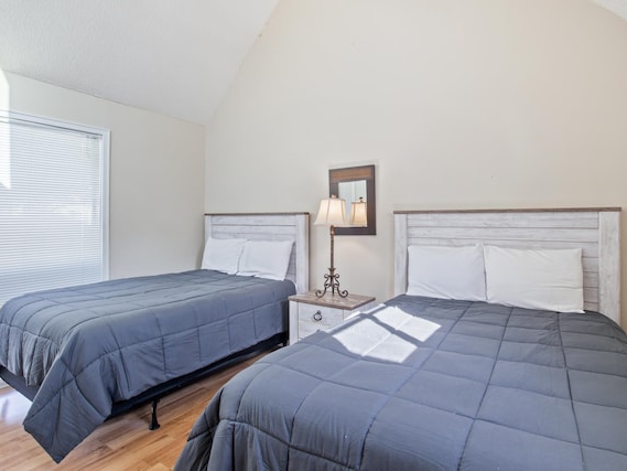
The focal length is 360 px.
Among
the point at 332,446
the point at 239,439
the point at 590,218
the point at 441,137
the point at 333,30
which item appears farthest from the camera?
the point at 333,30

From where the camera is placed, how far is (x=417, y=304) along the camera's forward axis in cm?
224

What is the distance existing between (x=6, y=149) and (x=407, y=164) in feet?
10.2

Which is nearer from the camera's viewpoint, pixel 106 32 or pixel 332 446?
pixel 332 446

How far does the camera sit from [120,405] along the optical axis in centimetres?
203

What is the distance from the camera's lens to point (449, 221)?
2.64 m

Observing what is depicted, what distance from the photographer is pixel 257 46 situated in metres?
3.81

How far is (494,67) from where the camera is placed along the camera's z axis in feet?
8.20

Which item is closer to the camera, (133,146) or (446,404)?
(446,404)

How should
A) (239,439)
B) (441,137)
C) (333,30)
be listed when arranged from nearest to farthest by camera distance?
(239,439) < (441,137) < (333,30)

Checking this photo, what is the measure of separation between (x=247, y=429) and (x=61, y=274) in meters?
2.88

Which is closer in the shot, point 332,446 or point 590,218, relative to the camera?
point 332,446

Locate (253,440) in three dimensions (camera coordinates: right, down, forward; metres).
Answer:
(-0.18, 0.62, 1.11)

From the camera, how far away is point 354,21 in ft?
10.3

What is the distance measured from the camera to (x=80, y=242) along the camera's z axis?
332 centimetres

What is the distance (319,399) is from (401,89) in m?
2.56

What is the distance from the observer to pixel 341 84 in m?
3.22

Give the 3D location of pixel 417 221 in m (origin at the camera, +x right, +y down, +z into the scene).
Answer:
(0.80, -0.11, 2.78)

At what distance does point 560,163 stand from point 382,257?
1402 millimetres

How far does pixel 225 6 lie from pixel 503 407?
146 inches

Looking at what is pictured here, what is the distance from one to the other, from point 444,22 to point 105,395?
3.26 m

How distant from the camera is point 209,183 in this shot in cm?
432

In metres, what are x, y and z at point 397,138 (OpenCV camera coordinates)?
(0.68, -0.79, 2.92)
